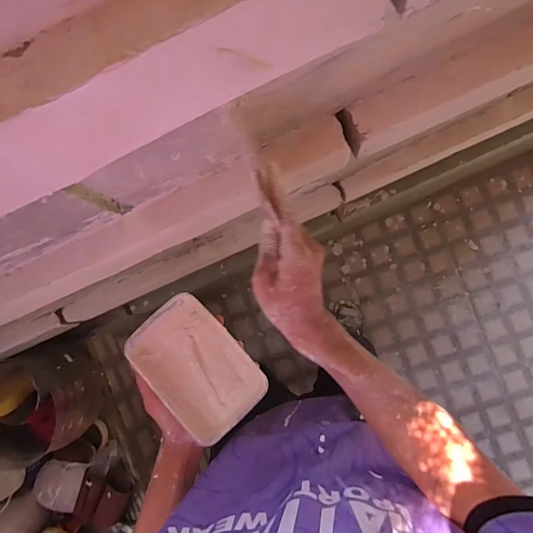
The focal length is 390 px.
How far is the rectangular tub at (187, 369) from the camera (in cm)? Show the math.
Edges: (147, 318), (240, 422)
Actual size ≈ 17.8 cm
Size in the image = √((240 − 147)² + (422 − 318)²) = 140 px
Depth = focal length × actual size ÷ size in the image = 390 × 17.8 ÷ 140 = 49.6 cm
